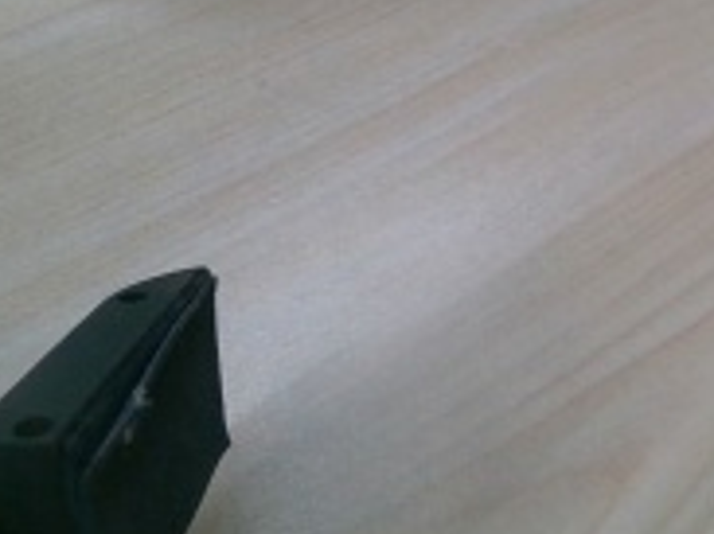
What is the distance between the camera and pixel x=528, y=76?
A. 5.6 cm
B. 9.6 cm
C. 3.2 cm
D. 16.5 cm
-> D
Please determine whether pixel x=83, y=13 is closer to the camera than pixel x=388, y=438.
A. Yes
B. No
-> B
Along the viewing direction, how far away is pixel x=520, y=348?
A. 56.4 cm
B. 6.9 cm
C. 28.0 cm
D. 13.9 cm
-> D
